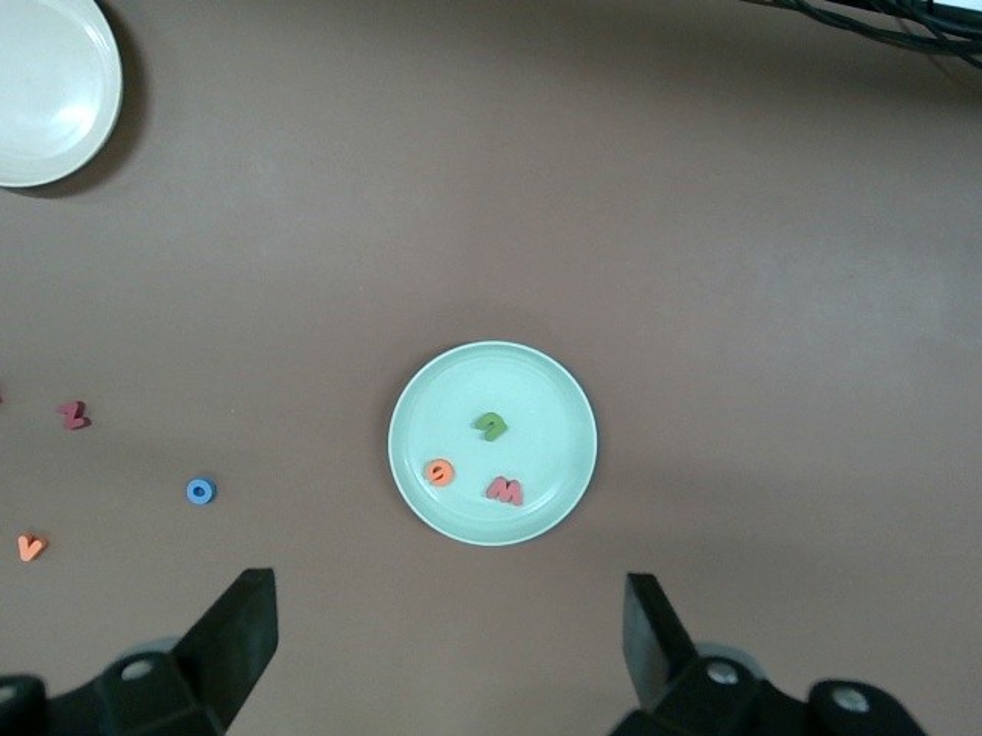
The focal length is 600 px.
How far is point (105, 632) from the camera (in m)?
0.604
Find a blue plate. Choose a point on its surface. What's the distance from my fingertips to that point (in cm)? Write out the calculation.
Where the fingertips would meet: pixel (455, 586), depth ≈ 16.4 cm
Blue plate: pixel (547, 445), depth ≈ 58.2 cm
Forward = object depth − fingertip depth = 58.2 − 16.4 = 41.8 cm
Right of the fingertips ≈ 6.2 cm
Down from the fingertips ≈ 1.4 cm
Distance = √(forward² + right² + down²) = √(41.8² + 6.2² + 1.4²) = 42.3 cm
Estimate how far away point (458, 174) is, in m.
0.559
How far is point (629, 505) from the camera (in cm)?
59.8
